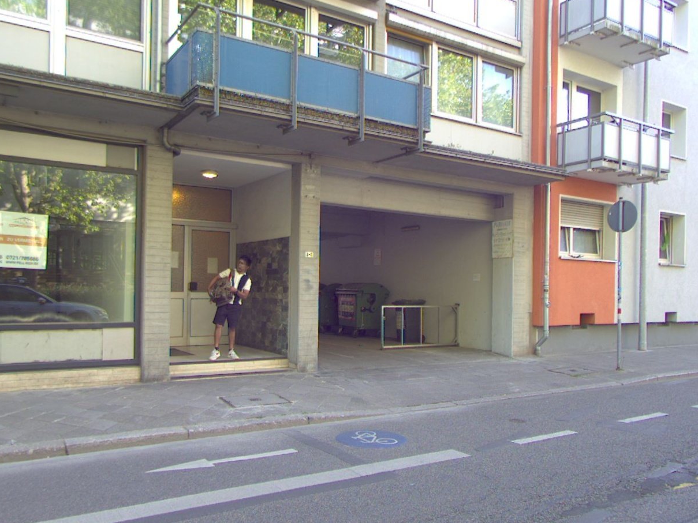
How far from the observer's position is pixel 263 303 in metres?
10.2

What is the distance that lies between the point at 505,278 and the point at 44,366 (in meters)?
9.15

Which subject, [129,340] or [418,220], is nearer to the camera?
[129,340]

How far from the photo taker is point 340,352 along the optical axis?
443 inches

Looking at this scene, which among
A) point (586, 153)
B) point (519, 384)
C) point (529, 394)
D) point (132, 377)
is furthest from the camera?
point (586, 153)

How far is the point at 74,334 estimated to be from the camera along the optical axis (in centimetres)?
745

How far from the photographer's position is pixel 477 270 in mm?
13389

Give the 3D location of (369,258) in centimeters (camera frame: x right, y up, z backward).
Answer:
(57, 7, -1667)

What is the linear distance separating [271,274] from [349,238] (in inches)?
283

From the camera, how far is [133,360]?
7847 mm

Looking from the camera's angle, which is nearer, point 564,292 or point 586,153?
point 586,153

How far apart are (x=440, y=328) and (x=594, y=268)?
3767mm

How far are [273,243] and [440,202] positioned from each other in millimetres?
3997

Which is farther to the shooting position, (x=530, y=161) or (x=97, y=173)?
(x=530, y=161)

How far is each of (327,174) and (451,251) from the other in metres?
4.75

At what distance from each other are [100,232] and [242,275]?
2.78 meters

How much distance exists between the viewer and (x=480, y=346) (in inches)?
502

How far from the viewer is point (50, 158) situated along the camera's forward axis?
24.1ft

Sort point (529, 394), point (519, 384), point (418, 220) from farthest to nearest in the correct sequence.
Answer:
point (418, 220)
point (519, 384)
point (529, 394)

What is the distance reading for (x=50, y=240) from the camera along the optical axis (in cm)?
1615

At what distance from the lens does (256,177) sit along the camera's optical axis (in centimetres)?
1059

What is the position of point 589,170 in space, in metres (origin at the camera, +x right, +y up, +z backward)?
(5.25, 1.92, -13.17)

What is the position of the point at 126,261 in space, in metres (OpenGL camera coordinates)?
(-3.41, 0.00, -8.41)
